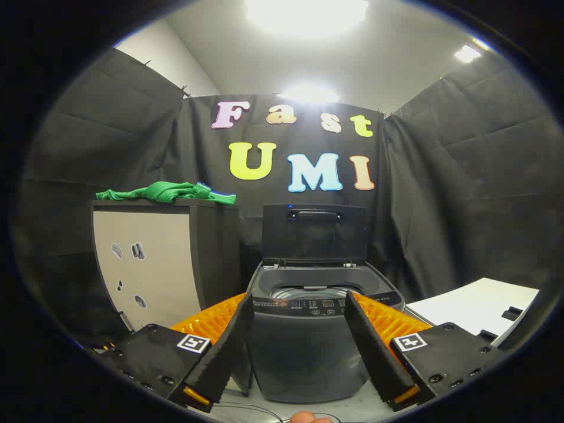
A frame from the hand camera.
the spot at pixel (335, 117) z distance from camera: 134.4 cm
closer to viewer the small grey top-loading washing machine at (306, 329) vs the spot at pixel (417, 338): the spot at pixel (417, 338)
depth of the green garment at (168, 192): 32.6 cm
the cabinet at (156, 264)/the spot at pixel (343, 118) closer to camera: the cabinet at (156, 264)
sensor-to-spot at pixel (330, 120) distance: 132.9 cm
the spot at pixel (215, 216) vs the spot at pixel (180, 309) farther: the spot at pixel (215, 216)
